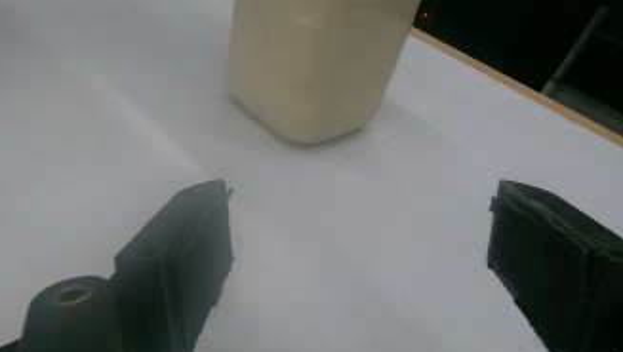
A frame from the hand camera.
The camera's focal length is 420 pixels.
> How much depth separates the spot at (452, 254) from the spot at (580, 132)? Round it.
Approximately 16 centimeters.
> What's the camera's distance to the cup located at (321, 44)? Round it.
Somewhere near 20 centimeters.
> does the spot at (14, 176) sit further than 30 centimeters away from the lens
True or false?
false
